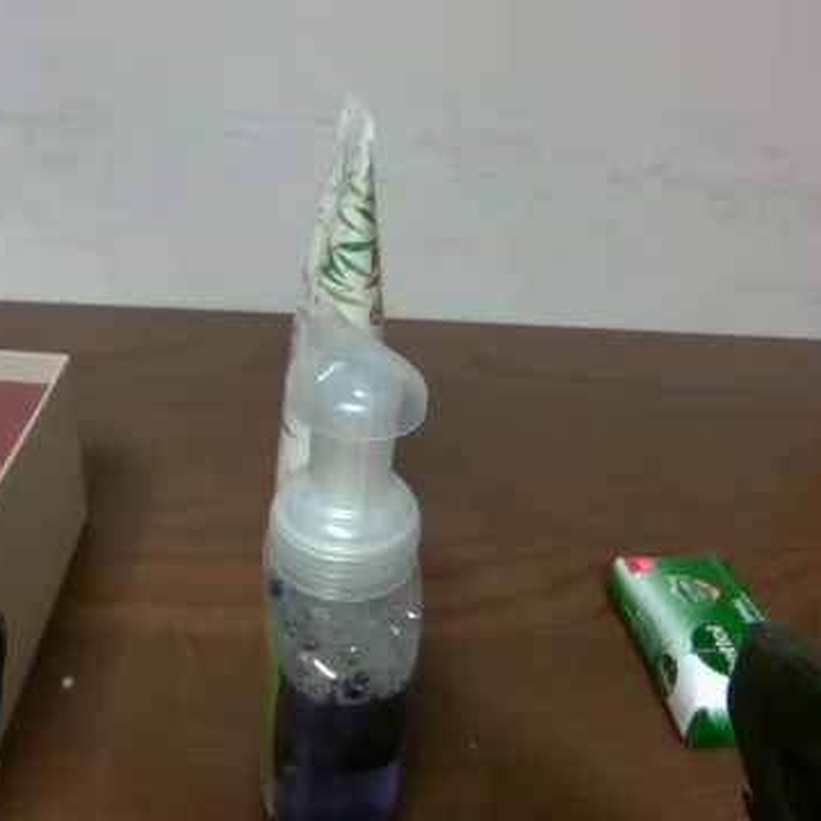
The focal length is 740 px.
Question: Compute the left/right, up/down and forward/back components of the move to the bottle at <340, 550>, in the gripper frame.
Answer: 0.6 cm to the left, 3.7 cm down, 8.0 cm forward

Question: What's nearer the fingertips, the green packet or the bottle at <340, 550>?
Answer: bottle

